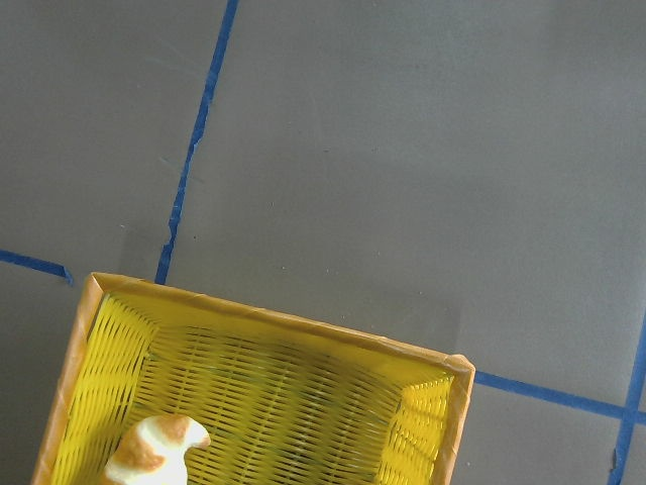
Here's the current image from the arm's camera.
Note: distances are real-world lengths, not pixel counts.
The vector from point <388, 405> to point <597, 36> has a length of 35 cm.
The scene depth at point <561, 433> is 37 cm.
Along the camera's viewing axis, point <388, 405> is 38 cm out.
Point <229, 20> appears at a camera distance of 42 cm.
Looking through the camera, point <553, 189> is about 39 cm away.
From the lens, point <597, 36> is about 39 cm away.
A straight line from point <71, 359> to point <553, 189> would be 40 cm long.
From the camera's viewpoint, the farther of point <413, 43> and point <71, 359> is point <413, 43>.
